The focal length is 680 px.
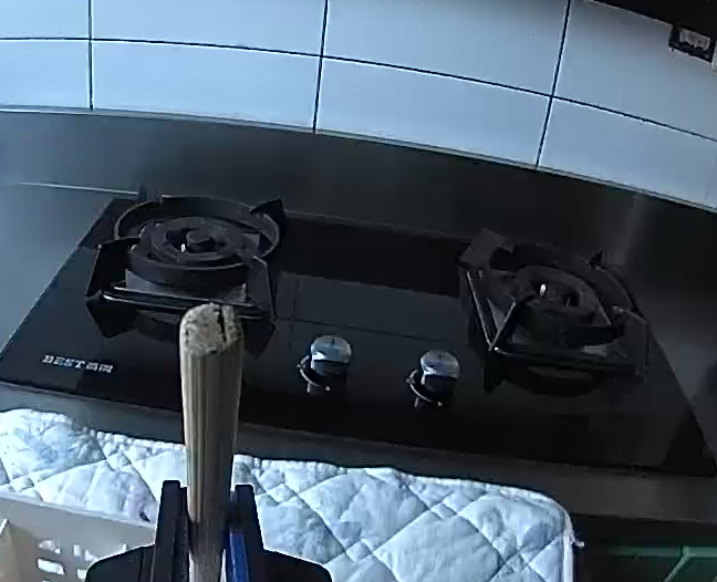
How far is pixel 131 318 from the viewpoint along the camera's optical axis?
690 mm

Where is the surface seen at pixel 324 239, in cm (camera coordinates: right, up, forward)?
(-4.5, 6.9, 92.0)

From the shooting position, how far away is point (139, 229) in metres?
0.764

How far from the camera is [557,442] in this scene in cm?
64.2

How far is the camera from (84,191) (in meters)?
0.947

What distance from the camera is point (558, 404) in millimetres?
693

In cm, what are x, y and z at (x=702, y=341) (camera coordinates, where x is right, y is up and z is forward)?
(48.1, -6.0, 85.6)

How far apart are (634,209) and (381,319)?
0.471m

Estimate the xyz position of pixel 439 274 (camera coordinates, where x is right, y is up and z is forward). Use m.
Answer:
(0.107, 0.021, 0.885)

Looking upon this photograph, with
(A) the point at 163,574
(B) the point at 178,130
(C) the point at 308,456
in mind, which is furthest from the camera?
(B) the point at 178,130

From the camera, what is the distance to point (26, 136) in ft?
2.995

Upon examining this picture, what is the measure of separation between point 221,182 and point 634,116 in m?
0.619

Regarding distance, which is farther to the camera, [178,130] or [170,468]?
[178,130]

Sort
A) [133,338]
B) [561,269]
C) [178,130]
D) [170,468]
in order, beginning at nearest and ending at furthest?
[170,468] < [133,338] < [561,269] < [178,130]

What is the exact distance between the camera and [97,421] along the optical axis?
0.556 metres

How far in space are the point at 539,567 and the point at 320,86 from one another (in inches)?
26.99

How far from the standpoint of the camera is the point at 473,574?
45.8 centimetres

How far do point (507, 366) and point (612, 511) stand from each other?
20.9 cm

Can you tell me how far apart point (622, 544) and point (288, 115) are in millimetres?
694

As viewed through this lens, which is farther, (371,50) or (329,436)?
(371,50)

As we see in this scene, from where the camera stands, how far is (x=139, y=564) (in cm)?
9.0

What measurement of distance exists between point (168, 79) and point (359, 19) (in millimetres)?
281

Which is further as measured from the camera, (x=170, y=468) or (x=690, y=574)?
(x=690, y=574)
